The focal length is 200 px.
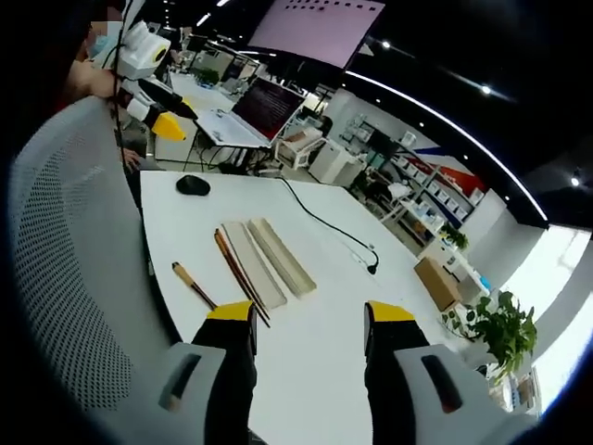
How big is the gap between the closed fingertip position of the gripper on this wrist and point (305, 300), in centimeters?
30.2

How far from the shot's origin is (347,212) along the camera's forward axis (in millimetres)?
995

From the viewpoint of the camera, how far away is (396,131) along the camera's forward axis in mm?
5475

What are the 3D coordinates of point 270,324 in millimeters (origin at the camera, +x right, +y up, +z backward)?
(-66, -195, -310)

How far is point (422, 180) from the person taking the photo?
4.866m

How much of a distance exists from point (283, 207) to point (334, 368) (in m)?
0.527

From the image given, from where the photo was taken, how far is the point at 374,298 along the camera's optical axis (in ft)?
1.740

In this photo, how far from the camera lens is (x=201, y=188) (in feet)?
1.560

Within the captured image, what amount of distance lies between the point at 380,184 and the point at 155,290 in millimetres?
4944

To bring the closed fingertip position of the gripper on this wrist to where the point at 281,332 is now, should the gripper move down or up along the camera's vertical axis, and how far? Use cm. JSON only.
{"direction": "down", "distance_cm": 15.4}

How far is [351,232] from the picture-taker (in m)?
0.822

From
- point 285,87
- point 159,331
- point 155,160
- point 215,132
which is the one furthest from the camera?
point 155,160

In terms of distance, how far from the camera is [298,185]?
91.8cm

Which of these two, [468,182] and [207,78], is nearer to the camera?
[207,78]

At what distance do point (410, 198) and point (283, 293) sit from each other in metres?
5.491

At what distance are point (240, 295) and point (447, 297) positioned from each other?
0.855 meters

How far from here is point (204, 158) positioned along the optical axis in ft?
6.751

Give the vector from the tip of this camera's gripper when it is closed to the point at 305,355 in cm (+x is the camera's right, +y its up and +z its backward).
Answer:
(-1.4, -19.5, -16.1)

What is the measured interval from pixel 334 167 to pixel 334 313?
3.813m

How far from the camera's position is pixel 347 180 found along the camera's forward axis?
15.280 feet

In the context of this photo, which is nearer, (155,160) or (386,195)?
(155,160)

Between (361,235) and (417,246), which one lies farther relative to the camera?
(417,246)

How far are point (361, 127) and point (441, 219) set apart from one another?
160.14 inches

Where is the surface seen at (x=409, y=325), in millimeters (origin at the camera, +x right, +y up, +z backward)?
(49, -53, -74)

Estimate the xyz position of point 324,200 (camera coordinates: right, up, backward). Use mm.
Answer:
(88, 76, -943)

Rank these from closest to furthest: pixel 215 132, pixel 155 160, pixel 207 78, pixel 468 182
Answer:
1. pixel 215 132
2. pixel 155 160
3. pixel 207 78
4. pixel 468 182

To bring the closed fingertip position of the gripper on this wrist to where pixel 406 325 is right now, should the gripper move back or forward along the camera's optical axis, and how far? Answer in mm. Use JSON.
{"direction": "back", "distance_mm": 52}
